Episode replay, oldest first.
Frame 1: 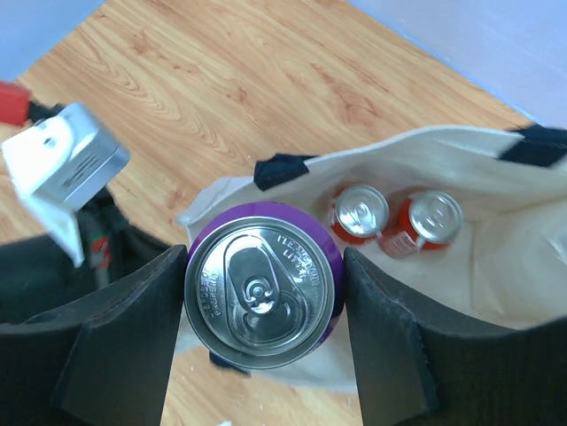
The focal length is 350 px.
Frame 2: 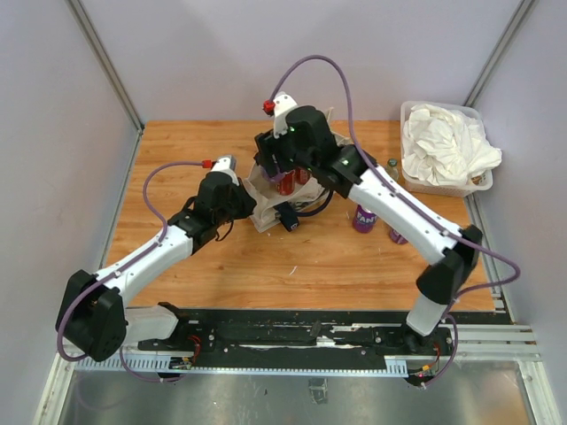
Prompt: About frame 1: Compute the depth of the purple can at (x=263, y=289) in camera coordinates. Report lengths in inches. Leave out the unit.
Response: 5.0

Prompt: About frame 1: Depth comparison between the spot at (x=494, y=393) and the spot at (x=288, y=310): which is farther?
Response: spot at (x=288, y=310)

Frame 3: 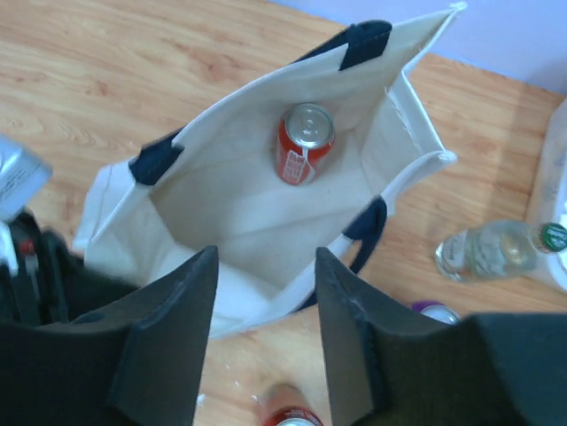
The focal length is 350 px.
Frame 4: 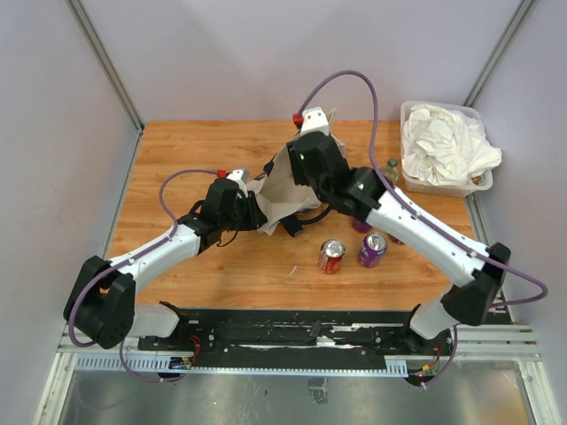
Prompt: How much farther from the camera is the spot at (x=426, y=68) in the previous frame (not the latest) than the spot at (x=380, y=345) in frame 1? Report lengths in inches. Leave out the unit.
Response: 18.3

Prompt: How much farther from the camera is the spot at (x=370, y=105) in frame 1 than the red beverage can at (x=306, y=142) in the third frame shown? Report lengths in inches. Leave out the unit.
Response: 5.4

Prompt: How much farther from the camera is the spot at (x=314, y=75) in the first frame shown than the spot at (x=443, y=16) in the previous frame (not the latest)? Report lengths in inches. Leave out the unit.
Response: 10.8

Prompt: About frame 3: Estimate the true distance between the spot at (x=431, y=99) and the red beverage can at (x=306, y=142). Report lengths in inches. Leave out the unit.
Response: 11.3

